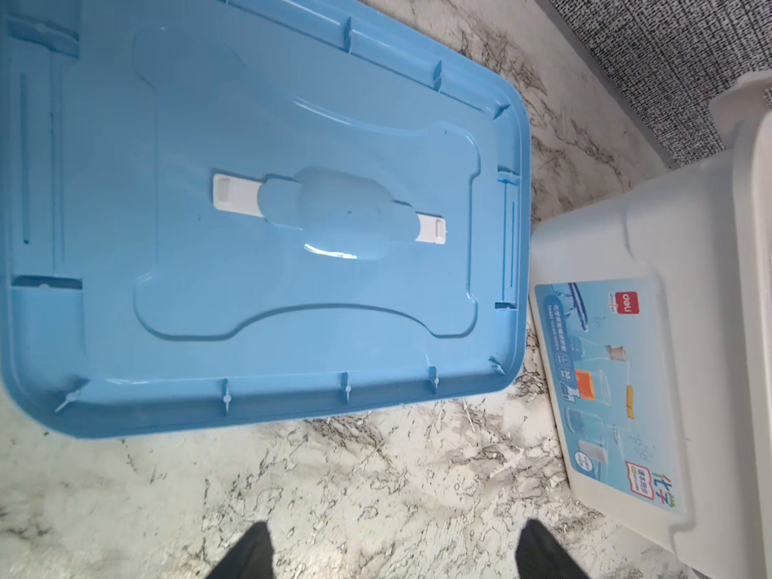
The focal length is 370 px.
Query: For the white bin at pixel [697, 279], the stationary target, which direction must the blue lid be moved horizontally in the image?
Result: right
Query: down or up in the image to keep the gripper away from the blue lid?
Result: down
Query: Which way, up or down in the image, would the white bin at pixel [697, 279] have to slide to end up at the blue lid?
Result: up
